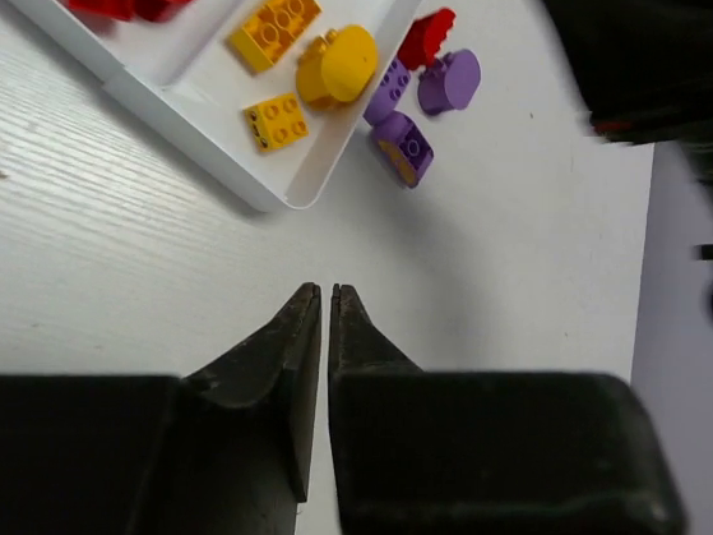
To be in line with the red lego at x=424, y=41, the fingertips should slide 0.07 meters right.
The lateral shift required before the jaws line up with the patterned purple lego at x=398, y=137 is 0.05 meters right.
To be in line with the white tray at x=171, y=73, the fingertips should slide 0.10 meters left.
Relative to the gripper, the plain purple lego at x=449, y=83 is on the right.
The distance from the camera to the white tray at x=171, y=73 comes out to 0.30 meters.
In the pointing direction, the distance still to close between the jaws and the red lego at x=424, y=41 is 0.31 meters.
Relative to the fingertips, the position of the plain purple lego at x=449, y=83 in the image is higher.
